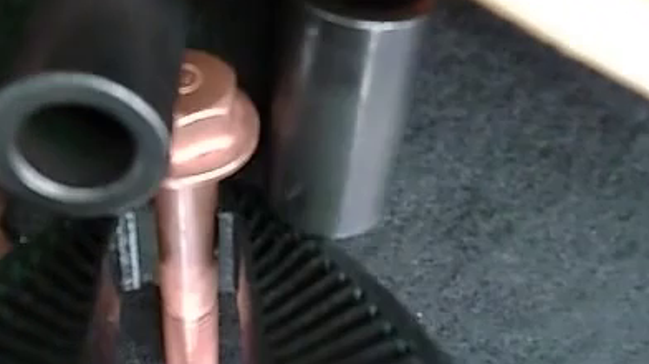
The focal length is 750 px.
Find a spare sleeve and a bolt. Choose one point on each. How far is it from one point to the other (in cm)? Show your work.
Spare sleeve: at (350, 119), depth: about 9.9 cm
Bolt: at (207, 129), depth: about 10.0 cm
Difference across the image: about 1.9 cm
Depth difference = 10.0 - 9.9 = 0.1 cm
Distance = sqrt(difference across the image^2 + depth difference^2) = sqrt(1.9^2 + 0.1^2) = 1.9 cm
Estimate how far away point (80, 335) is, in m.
0.09
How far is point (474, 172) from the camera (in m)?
0.10
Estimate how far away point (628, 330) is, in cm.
11.1
